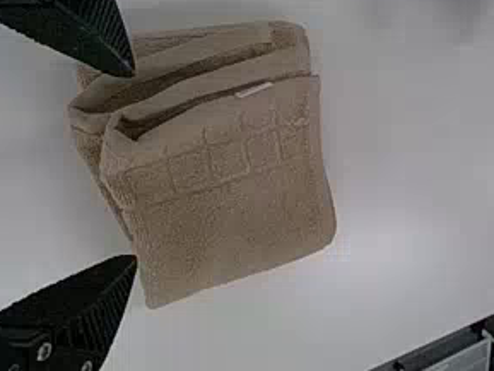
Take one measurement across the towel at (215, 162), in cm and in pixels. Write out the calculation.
Physical size ≈ 19.6 cm
Edge pixels: (171, 33), (253, 272)
Size in pixels = √((253 − 171)² + (272 − 33)²) = 253 px
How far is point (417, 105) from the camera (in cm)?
39.2
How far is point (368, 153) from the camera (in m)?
0.383
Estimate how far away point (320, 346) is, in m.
0.428
